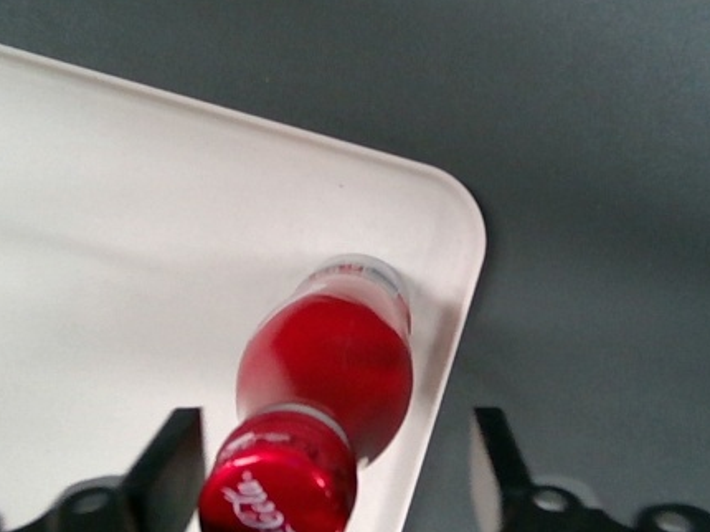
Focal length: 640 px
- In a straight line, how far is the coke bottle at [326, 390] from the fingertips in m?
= 0.016
